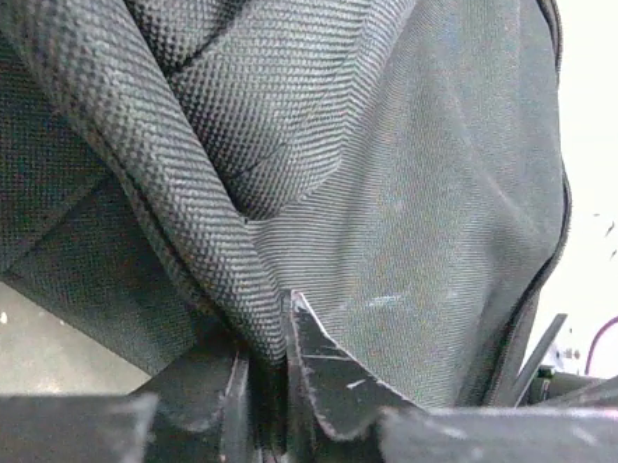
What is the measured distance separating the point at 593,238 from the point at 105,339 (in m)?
0.574

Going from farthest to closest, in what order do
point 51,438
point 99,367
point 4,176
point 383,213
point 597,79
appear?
point 597,79 → point 383,213 → point 99,367 → point 4,176 → point 51,438

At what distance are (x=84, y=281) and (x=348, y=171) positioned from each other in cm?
10.4

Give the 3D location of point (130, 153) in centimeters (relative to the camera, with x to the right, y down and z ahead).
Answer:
(-2.9, -1.3, 8.7)

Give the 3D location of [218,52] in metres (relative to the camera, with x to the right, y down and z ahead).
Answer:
(-0.017, -0.034, 0.104)

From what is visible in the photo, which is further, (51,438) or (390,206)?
(390,206)

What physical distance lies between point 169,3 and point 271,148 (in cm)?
3.5

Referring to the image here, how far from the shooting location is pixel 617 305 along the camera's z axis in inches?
25.25

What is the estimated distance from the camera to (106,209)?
0.122 meters

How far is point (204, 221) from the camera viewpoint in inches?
3.74

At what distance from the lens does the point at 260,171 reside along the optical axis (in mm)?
117

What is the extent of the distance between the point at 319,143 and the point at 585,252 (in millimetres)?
522

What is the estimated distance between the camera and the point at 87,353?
0.501 feet

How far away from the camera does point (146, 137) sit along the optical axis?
0.288ft

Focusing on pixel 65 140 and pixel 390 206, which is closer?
pixel 65 140

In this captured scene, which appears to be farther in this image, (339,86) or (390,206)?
(390,206)

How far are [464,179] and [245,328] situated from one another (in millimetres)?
173

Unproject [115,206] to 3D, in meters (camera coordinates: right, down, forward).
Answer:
(-0.044, -0.006, 0.122)

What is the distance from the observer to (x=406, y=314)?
221 mm

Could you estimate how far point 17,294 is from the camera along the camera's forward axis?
0.452 ft

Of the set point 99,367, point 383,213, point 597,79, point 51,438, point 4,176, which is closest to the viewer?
point 51,438

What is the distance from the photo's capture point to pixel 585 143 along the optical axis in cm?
59.7
